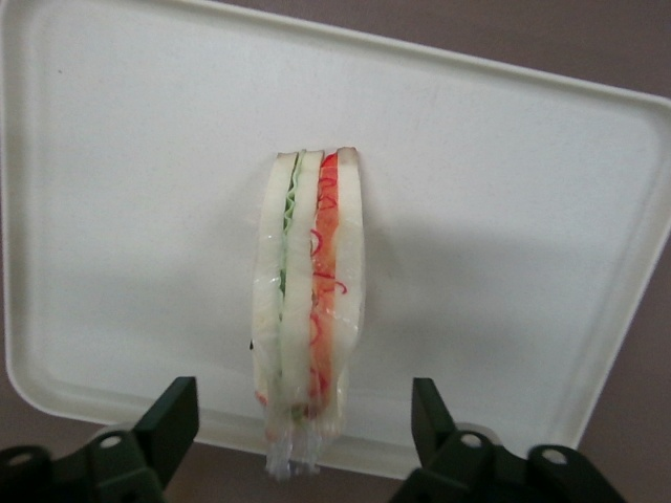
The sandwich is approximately 4.8 centimeters in width.
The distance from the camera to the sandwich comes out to 17.3 centimeters.
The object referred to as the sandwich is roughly 15.9 centimeters long.
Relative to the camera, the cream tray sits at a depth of 23.8 centimeters.
